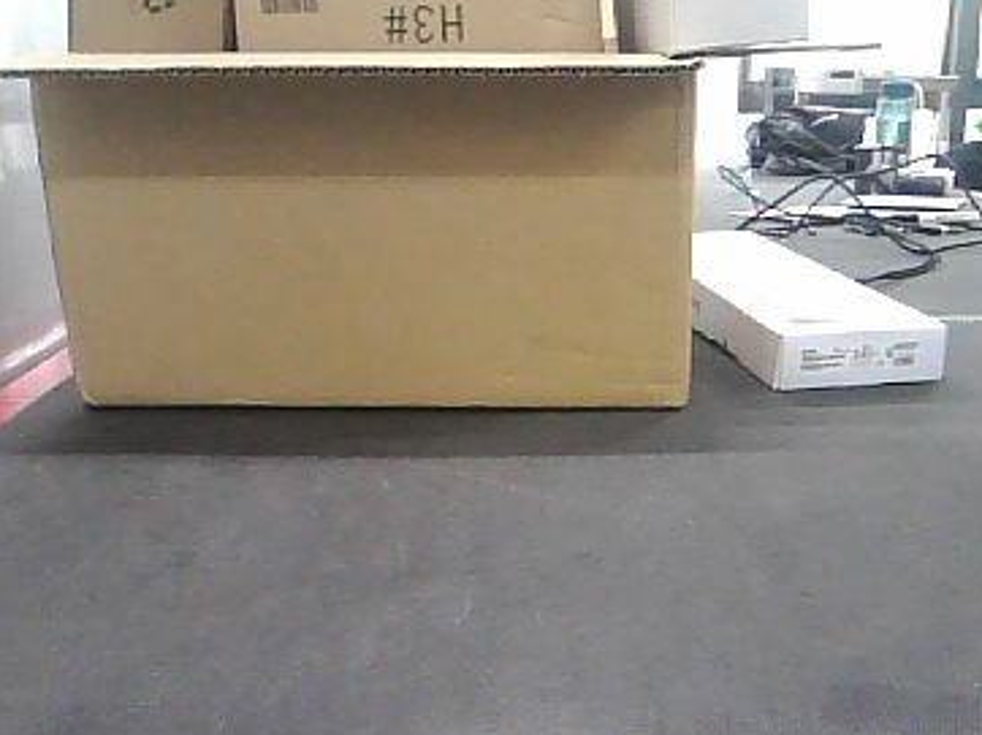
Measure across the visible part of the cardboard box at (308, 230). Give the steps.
Physical span ≈ 44.4 cm
Edge pixels: (52, 230), (690, 230)
Apparent span = 690 - 52 = 638 px
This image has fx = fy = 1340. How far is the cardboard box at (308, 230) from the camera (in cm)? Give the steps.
Distance = focal length * physical span / apparent span = 1340 * 44.4 / 638 = 93.3 cm
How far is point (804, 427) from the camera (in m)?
0.948
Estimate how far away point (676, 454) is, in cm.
89.0
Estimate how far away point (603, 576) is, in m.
0.682
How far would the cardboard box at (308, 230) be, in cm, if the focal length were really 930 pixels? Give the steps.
Distance = focal length * physical span / apparent span = 930 * 44.4 / 638 = 64.7 cm
